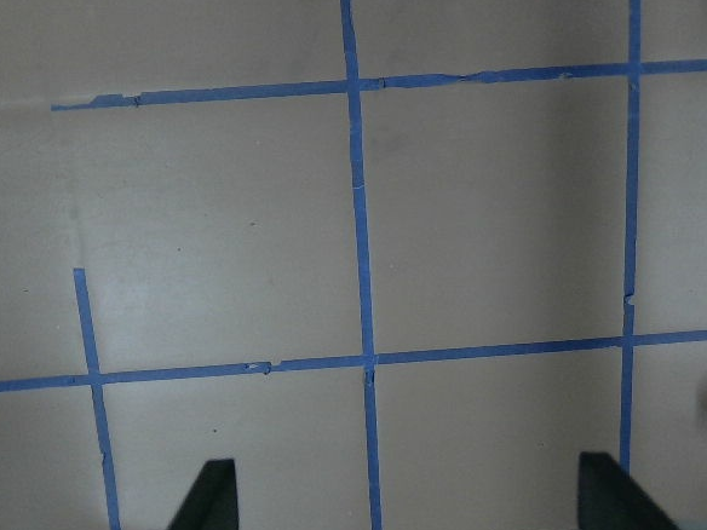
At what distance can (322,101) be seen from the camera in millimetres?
469

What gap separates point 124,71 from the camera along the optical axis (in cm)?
46.2

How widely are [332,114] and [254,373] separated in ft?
0.786

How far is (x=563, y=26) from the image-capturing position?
462mm

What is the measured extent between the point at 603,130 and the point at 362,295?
9.98 inches

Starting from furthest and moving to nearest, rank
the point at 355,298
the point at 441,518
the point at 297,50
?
the point at 441,518
the point at 355,298
the point at 297,50

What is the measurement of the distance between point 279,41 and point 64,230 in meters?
0.243

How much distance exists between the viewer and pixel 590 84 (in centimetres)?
47.0

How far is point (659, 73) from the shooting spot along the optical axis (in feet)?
1.539

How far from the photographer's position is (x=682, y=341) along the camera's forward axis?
20.17 inches

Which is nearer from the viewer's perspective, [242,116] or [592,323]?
[242,116]

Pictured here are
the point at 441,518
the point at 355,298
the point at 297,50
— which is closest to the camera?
the point at 297,50

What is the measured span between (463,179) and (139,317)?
1.012ft

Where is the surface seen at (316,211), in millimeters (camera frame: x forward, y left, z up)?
(485, 32, 47)

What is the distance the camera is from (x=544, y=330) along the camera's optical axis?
1.668 feet

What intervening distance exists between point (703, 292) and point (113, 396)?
0.546 m

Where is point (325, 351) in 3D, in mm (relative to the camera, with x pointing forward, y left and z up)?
(508, 26, -78)

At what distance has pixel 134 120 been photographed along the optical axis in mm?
470

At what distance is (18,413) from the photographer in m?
0.512

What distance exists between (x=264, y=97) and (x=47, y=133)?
18.3 cm

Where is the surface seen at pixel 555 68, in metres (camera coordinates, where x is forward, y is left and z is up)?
(0.467, -0.170, 0.166)

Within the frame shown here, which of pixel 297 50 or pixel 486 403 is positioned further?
pixel 486 403

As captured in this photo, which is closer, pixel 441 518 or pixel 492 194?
pixel 492 194
